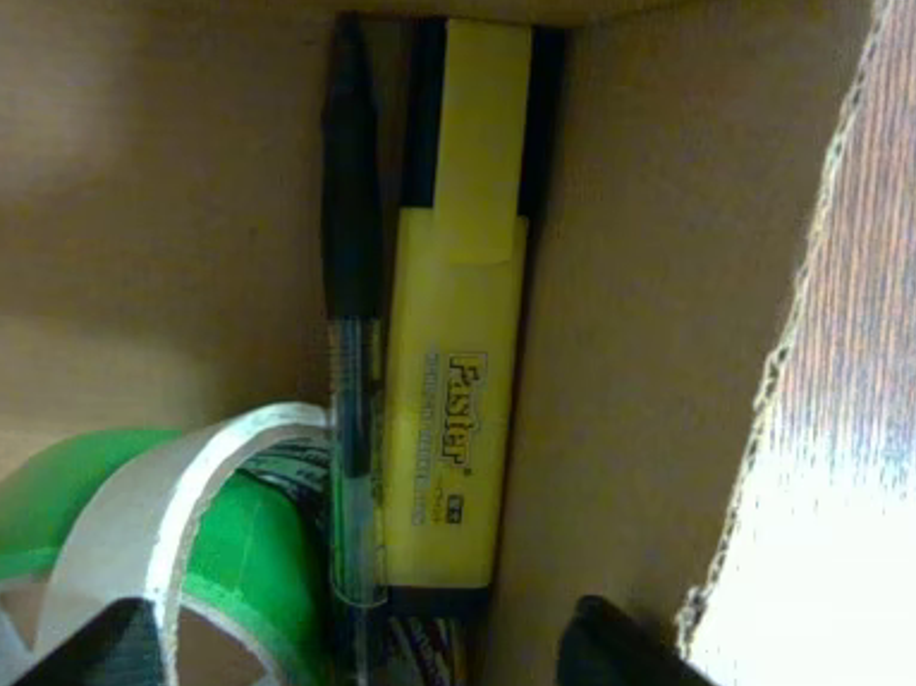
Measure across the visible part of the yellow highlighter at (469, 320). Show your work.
True size ~ 2.4 cm
Opposite edges: (392, 312), (518, 325)
Size in pixels = sqrt((518 - 392)**2 + (325 - 312)**2) = 127 px
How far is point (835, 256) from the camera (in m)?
0.168
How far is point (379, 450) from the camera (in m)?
0.153
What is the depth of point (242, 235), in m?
0.161
